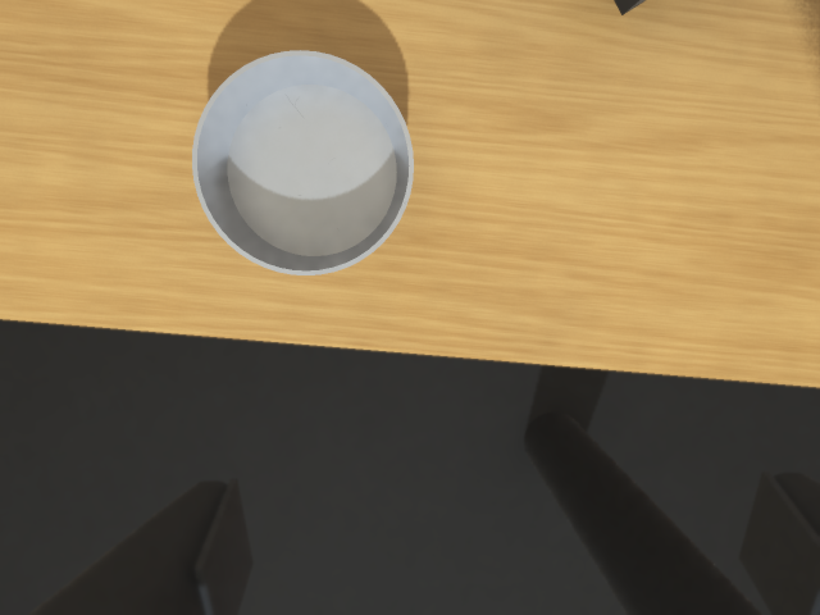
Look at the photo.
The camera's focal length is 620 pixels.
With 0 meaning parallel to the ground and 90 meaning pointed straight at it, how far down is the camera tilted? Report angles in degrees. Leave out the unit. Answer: 82
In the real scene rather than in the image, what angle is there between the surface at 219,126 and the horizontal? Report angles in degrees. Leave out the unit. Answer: 82
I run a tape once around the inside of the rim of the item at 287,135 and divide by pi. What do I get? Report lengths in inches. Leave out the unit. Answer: 3.0
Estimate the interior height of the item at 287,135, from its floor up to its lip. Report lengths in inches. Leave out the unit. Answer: 1.1
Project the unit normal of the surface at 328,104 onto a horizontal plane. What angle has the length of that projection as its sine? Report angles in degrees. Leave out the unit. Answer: 0
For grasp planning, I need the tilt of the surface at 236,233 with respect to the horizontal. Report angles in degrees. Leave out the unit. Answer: 83
